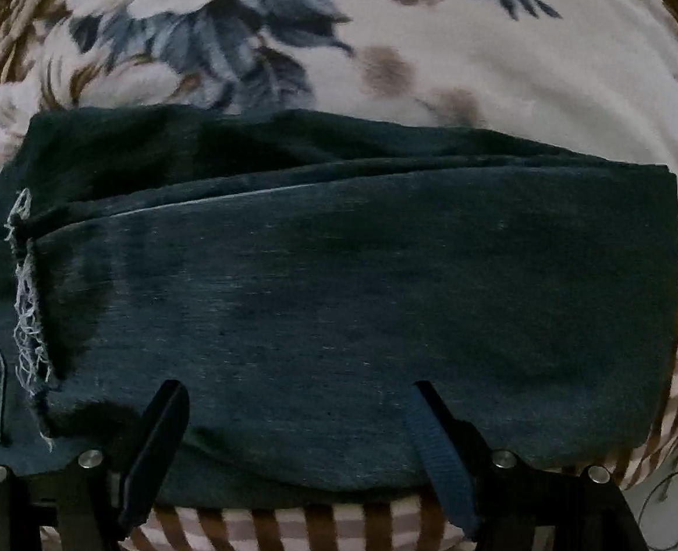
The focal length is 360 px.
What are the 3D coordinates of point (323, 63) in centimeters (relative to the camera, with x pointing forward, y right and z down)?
(23.0, -0.7, -15.5)

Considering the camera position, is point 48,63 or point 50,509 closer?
point 50,509

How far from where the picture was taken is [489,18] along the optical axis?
0.763ft

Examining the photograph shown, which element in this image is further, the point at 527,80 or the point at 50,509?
the point at 527,80

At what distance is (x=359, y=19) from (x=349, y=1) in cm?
2.1

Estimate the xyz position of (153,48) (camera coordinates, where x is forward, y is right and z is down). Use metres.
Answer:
(0.214, -0.139, -0.183)

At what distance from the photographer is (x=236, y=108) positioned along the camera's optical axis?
22.8 cm

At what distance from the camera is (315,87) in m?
0.231

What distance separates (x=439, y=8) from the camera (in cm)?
22.9

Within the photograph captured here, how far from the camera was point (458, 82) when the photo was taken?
0.778ft

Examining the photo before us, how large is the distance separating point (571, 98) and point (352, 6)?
0.665 ft

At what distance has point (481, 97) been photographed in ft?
0.784

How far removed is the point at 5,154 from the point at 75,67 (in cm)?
10.3

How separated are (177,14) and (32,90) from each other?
154 millimetres

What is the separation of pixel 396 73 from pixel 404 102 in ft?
0.080

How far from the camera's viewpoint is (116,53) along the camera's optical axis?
21.0 centimetres

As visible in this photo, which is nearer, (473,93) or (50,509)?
(50,509)

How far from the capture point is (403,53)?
9.15 inches

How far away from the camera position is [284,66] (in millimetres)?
227

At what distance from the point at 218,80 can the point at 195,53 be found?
1.30 inches

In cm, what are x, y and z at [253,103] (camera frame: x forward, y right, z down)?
(22.9, -5.8, -12.3)
